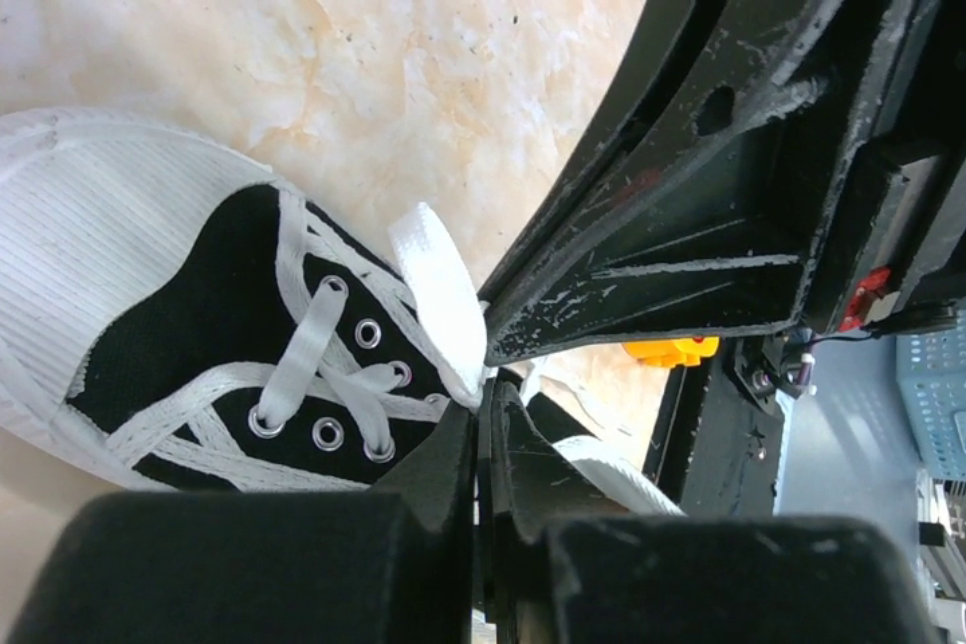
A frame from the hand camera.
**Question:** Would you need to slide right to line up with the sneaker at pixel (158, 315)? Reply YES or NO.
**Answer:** NO

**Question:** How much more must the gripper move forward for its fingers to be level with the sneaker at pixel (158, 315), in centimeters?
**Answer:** 0.5 cm

